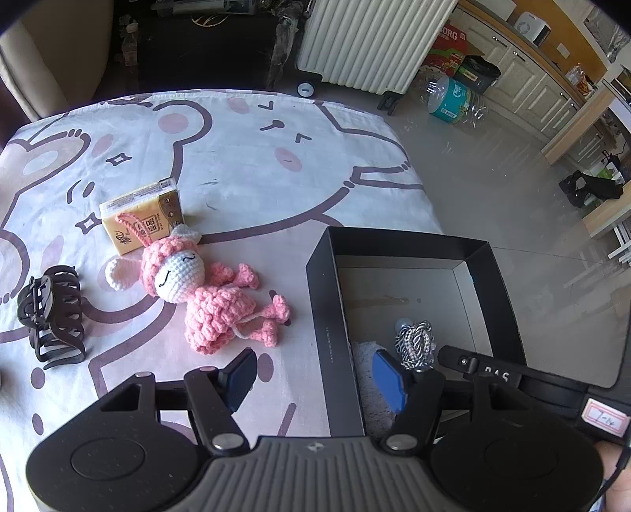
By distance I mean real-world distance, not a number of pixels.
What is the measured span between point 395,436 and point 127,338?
23.9cm

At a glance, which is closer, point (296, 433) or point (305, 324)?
point (296, 433)

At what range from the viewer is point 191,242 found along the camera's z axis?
0.745 ft

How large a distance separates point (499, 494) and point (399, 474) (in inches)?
0.87

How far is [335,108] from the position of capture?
0.423 metres

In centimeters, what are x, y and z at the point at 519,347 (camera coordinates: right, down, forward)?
(21.4, 6.1, 24.9)

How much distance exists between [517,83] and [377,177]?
158.9 centimetres

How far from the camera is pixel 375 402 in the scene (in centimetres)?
21.1

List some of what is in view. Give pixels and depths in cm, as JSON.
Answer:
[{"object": "bear-print cloth", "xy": [244, 157], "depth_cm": 33.4}, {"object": "pink crochet doll", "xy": [204, 295], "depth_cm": 21.7}]

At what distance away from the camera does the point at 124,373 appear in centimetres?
20.5

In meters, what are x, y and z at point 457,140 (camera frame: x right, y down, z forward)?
(0.517, -0.536, 0.877)

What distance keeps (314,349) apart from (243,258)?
0.359ft

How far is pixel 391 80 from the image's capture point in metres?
0.700

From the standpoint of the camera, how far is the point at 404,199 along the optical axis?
378 millimetres

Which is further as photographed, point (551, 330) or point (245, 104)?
point (551, 330)

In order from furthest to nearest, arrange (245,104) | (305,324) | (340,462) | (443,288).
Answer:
1. (245,104)
2. (443,288)
3. (305,324)
4. (340,462)

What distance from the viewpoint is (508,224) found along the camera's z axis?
0.760m

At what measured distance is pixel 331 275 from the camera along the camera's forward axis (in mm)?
224
